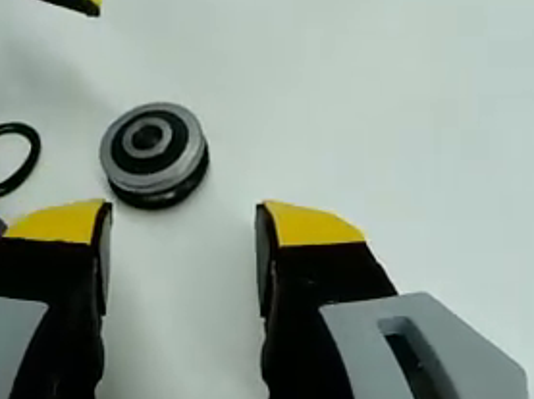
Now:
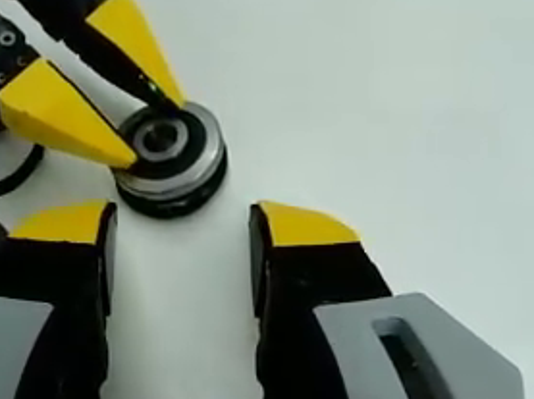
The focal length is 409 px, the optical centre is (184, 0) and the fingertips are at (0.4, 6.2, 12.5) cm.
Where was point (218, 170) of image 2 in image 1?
[200, 164]
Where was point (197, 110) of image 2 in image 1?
[180, 111]
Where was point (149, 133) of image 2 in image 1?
[136, 133]
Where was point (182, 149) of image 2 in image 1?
[167, 146]
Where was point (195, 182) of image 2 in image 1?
[179, 176]
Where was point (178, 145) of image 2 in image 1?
[163, 143]
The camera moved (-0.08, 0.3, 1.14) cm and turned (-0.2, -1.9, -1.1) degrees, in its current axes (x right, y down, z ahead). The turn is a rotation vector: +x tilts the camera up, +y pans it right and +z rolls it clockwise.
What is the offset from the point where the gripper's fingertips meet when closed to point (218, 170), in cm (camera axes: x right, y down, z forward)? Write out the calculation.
Same point in image 1: (200, 164)
Lens distortion: too large to triangulate
Estimated depth ≈ 13.2 cm
Right of the camera ≈ 1.2 cm
Down from the camera ≈ 5.9 cm
Offset = (right, down, depth) − fingertips = (1.2, 5.9, 13.2) − (0.4, 6.2, 12.5) = (0.8, -0.3, 0.7) cm
Between the fingers? maybe
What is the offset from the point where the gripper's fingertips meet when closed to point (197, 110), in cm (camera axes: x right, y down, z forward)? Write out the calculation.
Same point in image 1: (180, 111)
Lens distortion: small
Without the rotation = (180, 111) rotated by (0.2, 1.9, 1.1) degrees = (191, 110)
Parallax in x = 191 − 197 = -6 px, too small to triangulate
Estimated depth ≈ 14.4 cm
Right of the camera = (x − centre x) × depth ÷ focal length = (197 − 184) × 14.4 ÷ 409 = 0.5 cm
Down from the camera = (y − centre y) × depth ÷ focal length = (110 − 0) × 14.4 ÷ 409 = 3.9 cm
Offset = (right, down, depth) − fingertips = (0.5, 3.9, 14.4) − (0.4, 6.2, 12.5) = (0.1, -2.3, 1.9) cm
Between the fingers? no
